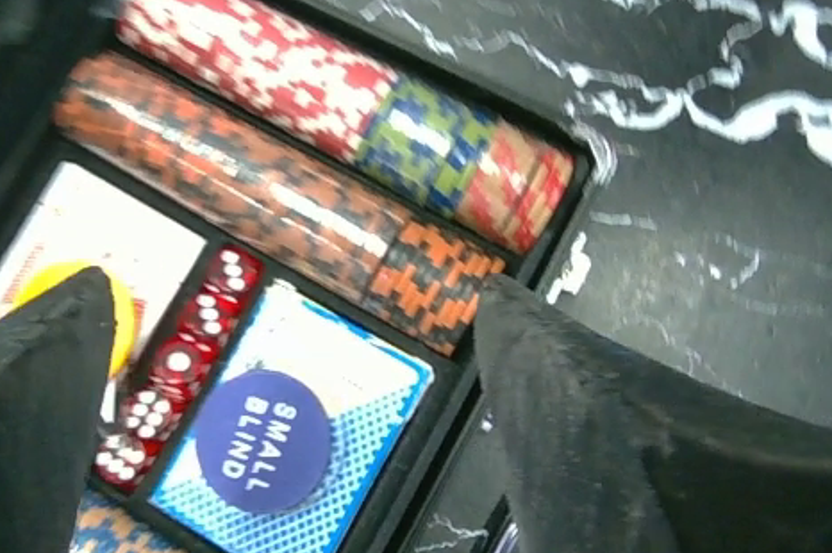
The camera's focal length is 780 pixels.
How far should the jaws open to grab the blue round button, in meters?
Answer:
0.046
